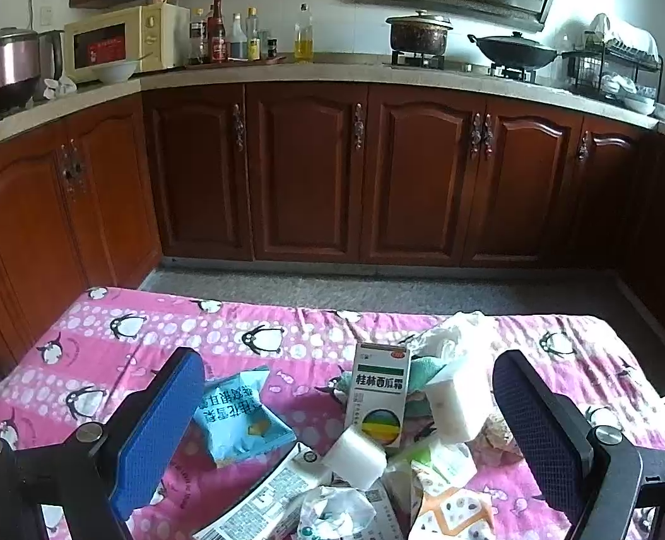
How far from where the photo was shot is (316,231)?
1422 millimetres

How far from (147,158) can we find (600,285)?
6.438 feet

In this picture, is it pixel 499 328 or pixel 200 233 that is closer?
pixel 499 328

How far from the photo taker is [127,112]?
109.6 cm

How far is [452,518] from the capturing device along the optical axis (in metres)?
0.24

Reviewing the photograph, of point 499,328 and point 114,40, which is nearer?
point 499,328

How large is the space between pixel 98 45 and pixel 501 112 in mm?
1578

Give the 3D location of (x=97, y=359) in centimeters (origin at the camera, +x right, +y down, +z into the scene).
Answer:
(-29.4, 11.4, 41.4)

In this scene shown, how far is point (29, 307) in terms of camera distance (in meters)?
0.73

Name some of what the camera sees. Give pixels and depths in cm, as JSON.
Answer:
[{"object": "pink penguin-print desk", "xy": [115, 346], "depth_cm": 43.8}]

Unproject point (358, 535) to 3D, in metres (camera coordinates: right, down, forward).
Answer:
(0.018, 0.205, 0.249)

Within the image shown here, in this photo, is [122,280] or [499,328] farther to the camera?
[122,280]

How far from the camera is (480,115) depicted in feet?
3.81

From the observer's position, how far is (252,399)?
1.125 feet

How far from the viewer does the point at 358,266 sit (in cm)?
149.4

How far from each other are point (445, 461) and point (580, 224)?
143.2 cm

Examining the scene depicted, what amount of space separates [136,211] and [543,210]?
151.2cm

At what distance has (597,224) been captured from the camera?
1346mm
